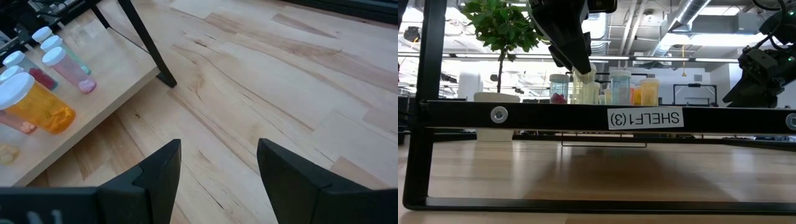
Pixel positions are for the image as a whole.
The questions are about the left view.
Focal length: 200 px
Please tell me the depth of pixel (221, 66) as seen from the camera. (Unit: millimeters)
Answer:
Around 291 millimeters
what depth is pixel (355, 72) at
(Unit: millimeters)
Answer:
Around 222 millimeters
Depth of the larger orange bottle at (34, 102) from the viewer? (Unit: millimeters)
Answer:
Around 213 millimeters
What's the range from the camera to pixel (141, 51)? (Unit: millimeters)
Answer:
Around 299 millimeters
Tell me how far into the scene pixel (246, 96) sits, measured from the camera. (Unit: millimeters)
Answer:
Around 249 millimeters
